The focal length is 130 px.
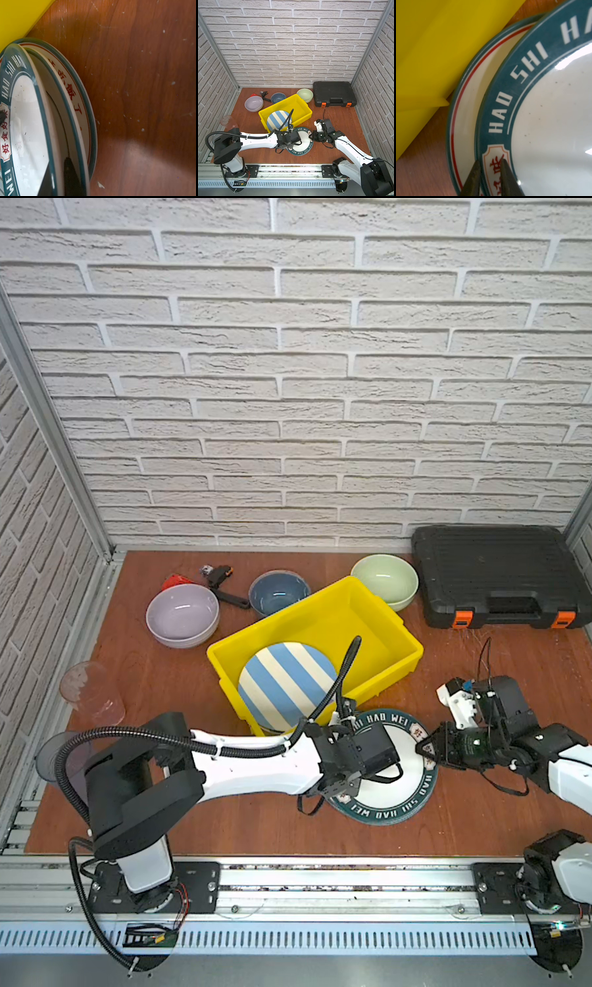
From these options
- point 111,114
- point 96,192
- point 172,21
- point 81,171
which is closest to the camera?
point 81,171

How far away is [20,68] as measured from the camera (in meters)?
0.12

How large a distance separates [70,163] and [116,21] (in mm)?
114

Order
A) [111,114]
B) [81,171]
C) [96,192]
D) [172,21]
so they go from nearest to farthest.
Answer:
[81,171] < [172,21] < [111,114] < [96,192]

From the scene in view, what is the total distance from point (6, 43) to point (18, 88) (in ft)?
0.21

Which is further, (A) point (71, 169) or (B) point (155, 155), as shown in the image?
(B) point (155, 155)

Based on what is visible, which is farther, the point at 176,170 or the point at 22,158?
the point at 22,158

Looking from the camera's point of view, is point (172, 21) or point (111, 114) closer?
point (172, 21)

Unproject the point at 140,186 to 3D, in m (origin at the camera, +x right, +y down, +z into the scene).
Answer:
(0.035, 0.074, 0.140)

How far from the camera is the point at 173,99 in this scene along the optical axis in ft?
0.39

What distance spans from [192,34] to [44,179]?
0.422 ft

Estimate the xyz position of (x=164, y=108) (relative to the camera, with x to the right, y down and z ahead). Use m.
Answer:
(0.049, 0.007, 0.123)

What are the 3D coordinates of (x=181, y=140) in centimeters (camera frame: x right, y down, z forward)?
(5.8, 2.9, 12.3)

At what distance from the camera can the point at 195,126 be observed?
0.389ft

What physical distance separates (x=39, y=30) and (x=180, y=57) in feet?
0.48

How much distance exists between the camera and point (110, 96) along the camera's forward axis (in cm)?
13.7

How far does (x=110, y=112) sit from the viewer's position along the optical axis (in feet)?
0.46

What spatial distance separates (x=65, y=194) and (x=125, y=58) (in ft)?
0.34

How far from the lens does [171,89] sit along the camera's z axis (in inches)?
4.70

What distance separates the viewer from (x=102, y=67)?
0.14 m

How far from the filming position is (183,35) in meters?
0.11

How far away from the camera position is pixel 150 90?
12.5 centimetres
